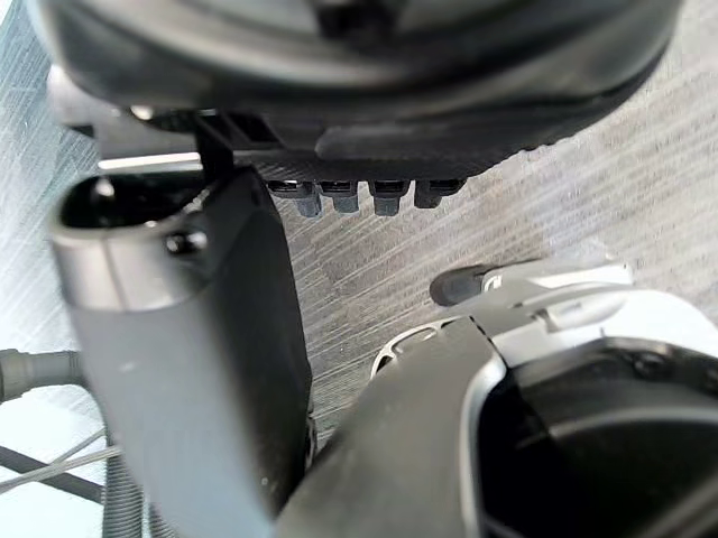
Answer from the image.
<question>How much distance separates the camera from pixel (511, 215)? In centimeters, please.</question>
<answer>approx. 56.0 centimetres</answer>
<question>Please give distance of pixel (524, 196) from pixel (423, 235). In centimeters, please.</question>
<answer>approx. 17.7 centimetres</answer>
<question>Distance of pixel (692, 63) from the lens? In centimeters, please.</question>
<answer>approx. 45.1 centimetres</answer>
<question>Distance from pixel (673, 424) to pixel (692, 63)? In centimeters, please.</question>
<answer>approx. 63.0 centimetres</answer>
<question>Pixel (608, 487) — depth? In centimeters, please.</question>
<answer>approx. 6.9 centimetres</answer>
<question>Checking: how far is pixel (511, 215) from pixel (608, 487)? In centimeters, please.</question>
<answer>approx. 54.6 centimetres</answer>
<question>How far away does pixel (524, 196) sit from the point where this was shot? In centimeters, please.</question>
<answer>approx. 55.0 centimetres</answer>
